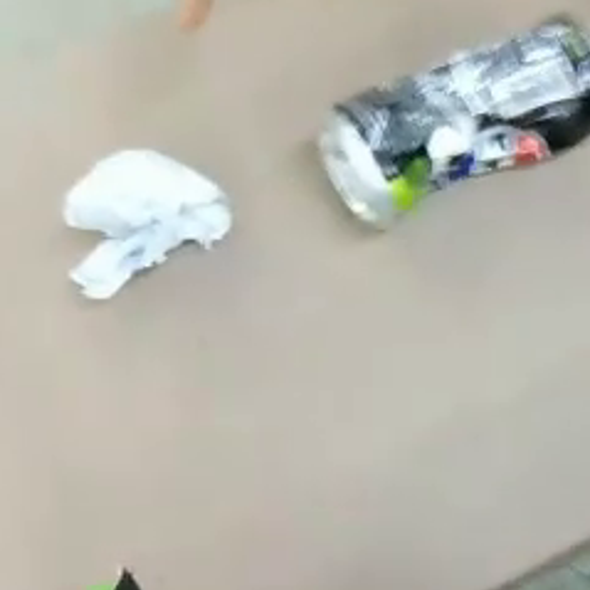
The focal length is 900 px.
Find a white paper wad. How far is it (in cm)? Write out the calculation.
Location: (141, 216)
Opposite edges: (106, 157), (161, 262)
Apparent span = √((161 − 106)² + (262 − 157)²) = 119 px
Real span ≈ 4.7 cm
Depth = focal length × real span / apparent span = 900 × 4.7 / 119 = 35.5 cm
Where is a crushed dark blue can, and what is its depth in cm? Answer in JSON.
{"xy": [470, 124], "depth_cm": 33.5}
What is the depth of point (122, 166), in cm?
33.5
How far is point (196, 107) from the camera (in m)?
0.367
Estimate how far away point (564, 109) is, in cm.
33.4
